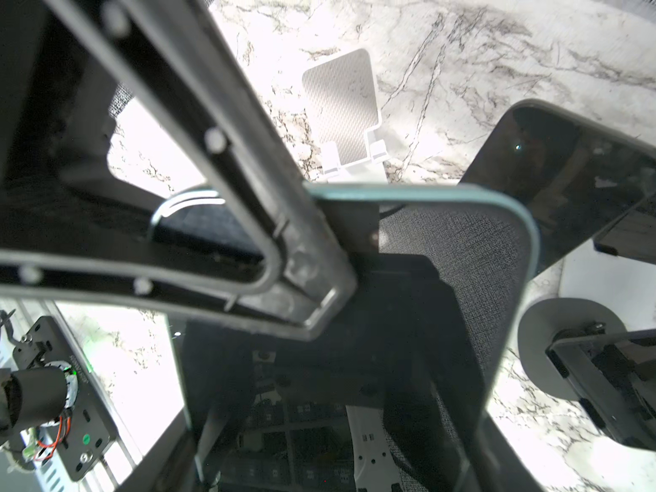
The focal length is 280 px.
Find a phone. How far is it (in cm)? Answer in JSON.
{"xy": [579, 173], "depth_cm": 14.0}
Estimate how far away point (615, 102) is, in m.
0.29
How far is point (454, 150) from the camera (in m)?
0.32
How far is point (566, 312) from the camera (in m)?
0.26
